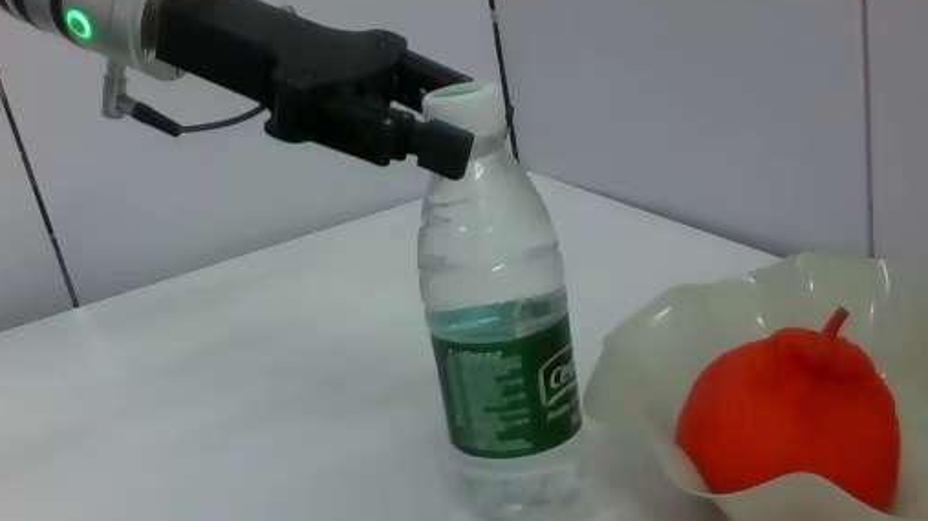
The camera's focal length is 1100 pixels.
longest extent of the bottle seen at (491, 262): 19 centimetres.
estimated depth of the fruit plate seen at (901, 304): 53 centimetres.
measured depth of the bottle seen at (491, 262): 44 centimetres.
the bottle seen at (491, 262) width (real): 6 centimetres.
